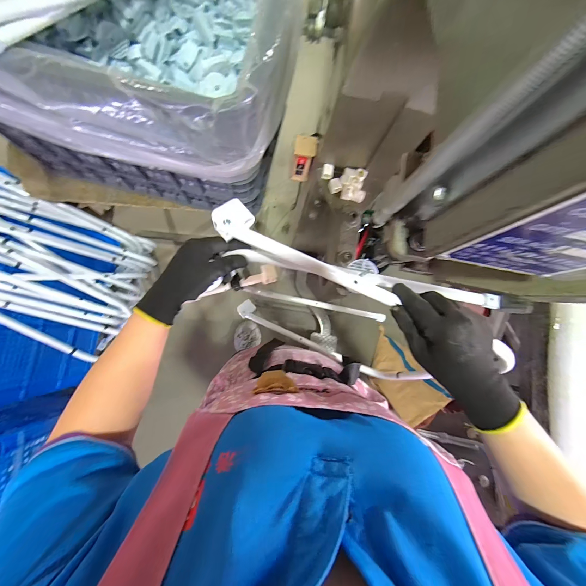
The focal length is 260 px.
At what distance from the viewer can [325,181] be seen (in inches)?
21.72

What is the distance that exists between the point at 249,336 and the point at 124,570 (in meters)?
1.125

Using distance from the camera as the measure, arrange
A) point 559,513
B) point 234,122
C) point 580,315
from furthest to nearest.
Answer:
point 580,315 → point 234,122 → point 559,513

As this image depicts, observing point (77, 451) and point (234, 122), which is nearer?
point (77, 451)

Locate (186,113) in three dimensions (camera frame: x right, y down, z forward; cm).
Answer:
(-14.7, -24.7, 36.2)

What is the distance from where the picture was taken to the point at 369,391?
1.587ft

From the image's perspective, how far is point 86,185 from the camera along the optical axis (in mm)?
718

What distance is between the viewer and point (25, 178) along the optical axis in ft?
2.371

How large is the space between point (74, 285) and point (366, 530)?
3.028 feet

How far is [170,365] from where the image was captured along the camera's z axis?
130.4 centimetres

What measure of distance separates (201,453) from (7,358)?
39.81 inches

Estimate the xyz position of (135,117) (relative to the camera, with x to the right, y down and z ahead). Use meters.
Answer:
(-0.224, -0.249, 0.373)

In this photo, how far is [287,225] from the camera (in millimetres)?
1353

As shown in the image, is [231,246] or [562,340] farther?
[562,340]

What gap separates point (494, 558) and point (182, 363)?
1.363 metres

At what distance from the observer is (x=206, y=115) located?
0.367 meters

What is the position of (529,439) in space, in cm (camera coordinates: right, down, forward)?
(25.1, 15.5, 27.9)

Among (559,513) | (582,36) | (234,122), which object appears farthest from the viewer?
(234,122)

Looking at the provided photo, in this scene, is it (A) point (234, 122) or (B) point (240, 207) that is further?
(A) point (234, 122)

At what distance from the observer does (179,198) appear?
726 millimetres

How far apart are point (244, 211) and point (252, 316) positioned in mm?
440

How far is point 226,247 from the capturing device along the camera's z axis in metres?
0.371

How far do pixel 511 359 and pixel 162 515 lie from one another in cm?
39.3
